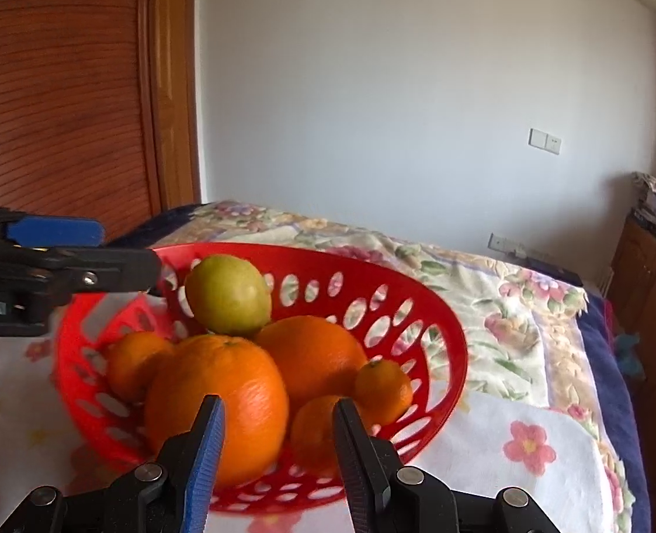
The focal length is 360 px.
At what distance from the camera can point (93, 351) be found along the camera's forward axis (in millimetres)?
190

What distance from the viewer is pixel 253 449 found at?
0.151 metres

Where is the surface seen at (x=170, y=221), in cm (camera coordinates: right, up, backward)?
(-52.7, 16.2, -113.2)

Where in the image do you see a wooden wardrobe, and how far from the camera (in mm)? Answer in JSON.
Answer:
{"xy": [53, 100], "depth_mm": 653}

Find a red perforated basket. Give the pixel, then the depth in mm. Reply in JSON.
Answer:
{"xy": [434, 323], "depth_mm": 228}

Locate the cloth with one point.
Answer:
[565,495]

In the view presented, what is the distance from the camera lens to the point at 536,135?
1.502 m

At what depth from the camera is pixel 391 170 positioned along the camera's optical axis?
6.120ft

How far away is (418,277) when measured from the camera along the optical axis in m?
1.023

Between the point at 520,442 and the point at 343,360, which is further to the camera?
the point at 520,442

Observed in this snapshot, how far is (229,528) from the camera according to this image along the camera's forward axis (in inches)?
6.73

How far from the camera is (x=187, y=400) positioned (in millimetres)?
148

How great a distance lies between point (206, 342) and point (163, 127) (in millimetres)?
1986

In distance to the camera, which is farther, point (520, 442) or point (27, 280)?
point (520, 442)

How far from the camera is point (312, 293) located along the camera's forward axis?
1.022 ft

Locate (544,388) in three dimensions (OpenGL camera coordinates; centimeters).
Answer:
(49.0, -24.8, -66.1)

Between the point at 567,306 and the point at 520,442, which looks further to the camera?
the point at 567,306

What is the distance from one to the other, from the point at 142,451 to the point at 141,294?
0.130 meters

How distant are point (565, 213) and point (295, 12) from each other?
174.7cm

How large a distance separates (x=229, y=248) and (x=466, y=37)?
5.754ft
